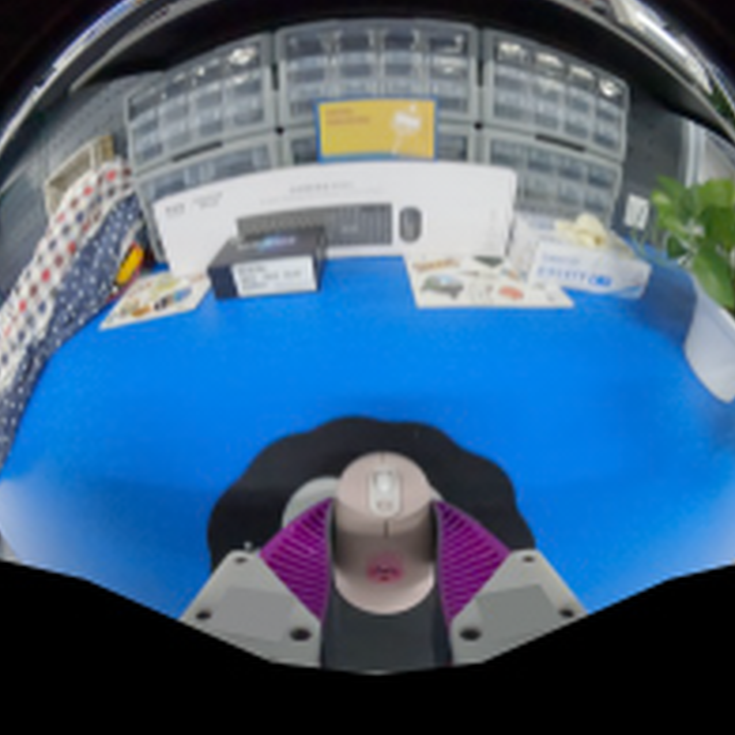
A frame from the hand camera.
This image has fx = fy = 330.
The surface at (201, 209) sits 40.1 centimeters from the camera.
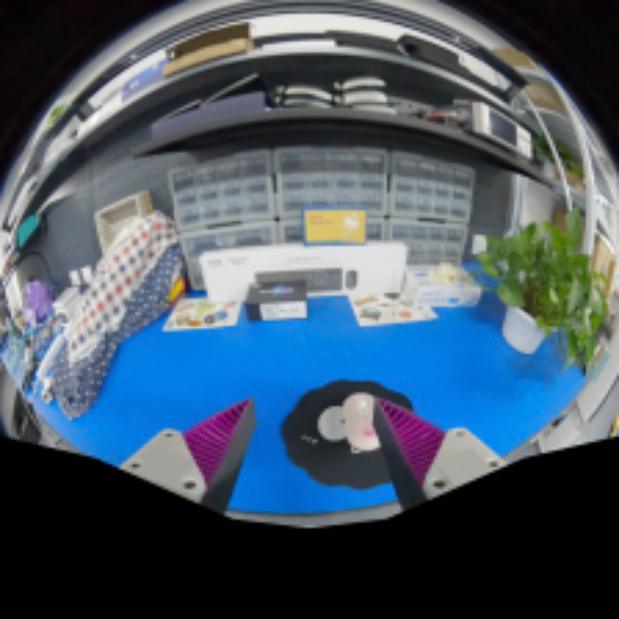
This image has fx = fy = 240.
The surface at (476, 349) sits 44.6 centimeters from the camera.
